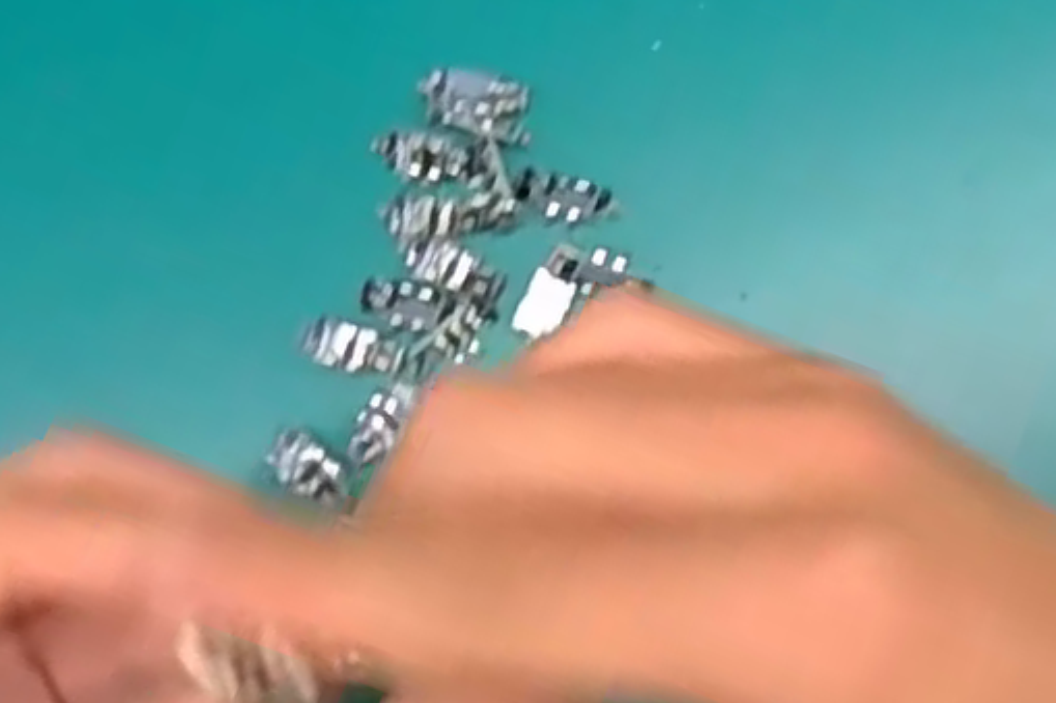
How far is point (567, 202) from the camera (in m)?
0.346
